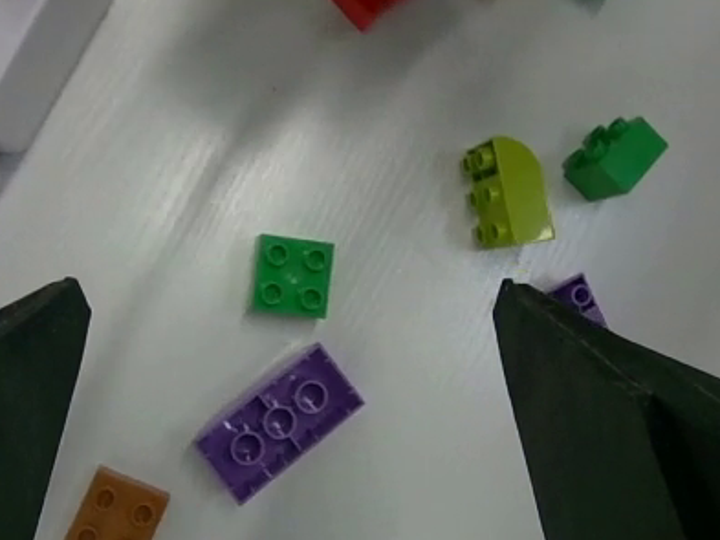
Query: Check whether the distance from the camera to the surface at [350, 127] is below 25 centimeters. Reply YES or NO.
Result: NO
Query: how far between the surface at [350, 127] and the surface at [403, 97]
In centimeters, please.
Result: around 2.9 centimeters
Query: What distance is there between the surface at [449, 235] and the surface at [151, 251] in centimeters?
Result: around 13.3 centimeters
Query: Give me the depth of the surface at [449, 235]. In centimeters, please.
Result: around 33.0 centimeters
Query: i need the depth for the surface at [572, 480]
In centimeters, please.
Result: around 11.2 centimeters
Query: How far away does the surface at [403, 97] sit from the point where this was shot in centimeters?
Result: around 32.7 centimeters
Query: Work out how far the surface at [284, 420] is from the camera's viewpoint. In centimeters, please.
Result: around 29.4 centimeters
Query: The surface at [405, 207] from the surface at [572, 480], distance in centimeters?
Result: around 22.2 centimeters
